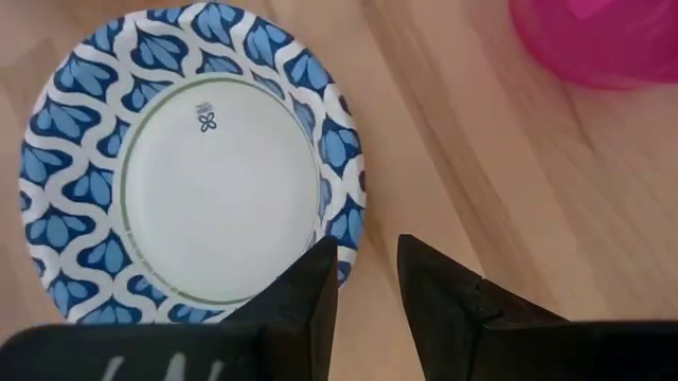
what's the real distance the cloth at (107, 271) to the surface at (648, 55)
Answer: not in frame
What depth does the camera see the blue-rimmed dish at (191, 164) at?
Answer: 0.204 meters
